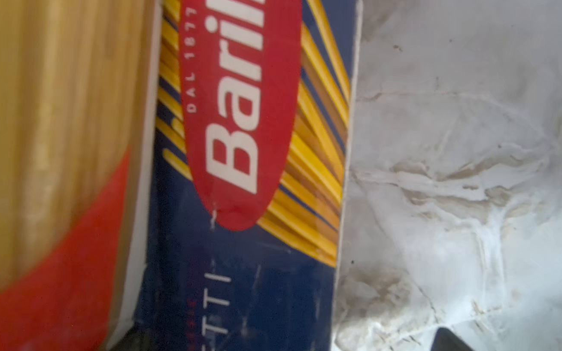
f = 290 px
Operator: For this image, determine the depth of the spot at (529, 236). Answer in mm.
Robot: I'd estimate 146 millimeters.
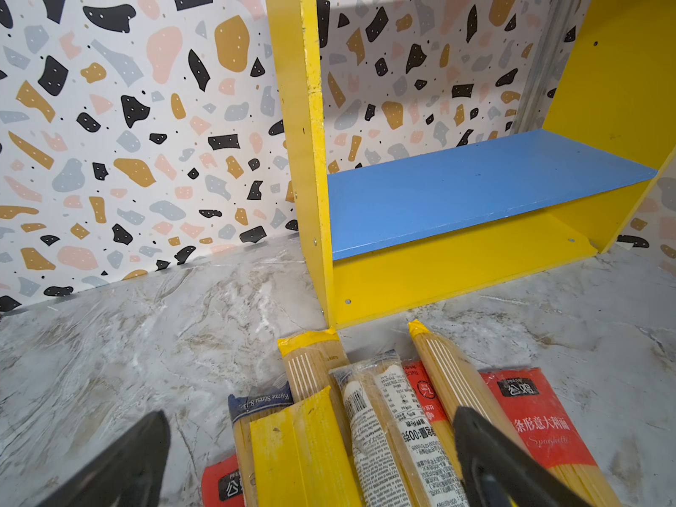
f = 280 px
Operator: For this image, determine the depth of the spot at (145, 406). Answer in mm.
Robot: I'd estimate 353 millimeters.
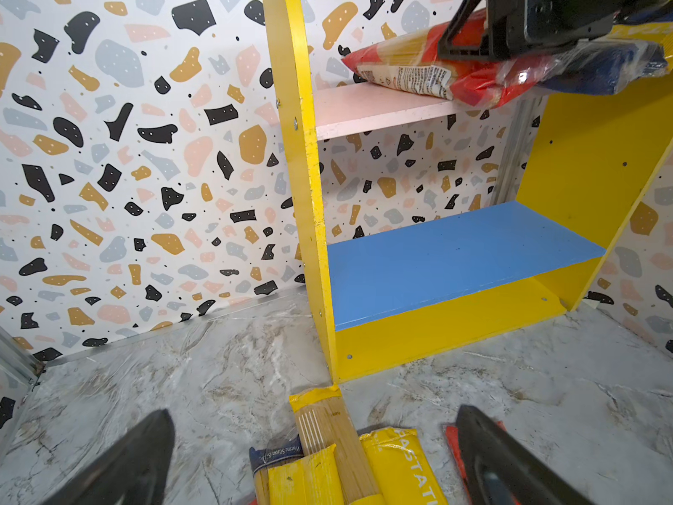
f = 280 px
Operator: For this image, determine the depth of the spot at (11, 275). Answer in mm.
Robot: I'd estimate 478 millimeters.
